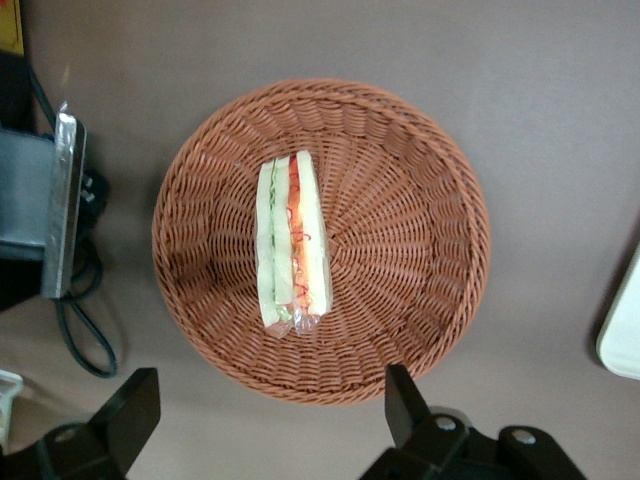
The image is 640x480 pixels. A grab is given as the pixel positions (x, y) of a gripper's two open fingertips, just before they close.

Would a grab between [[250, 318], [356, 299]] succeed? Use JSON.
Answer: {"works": true}

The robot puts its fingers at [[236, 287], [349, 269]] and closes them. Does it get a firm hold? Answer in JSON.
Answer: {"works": true}

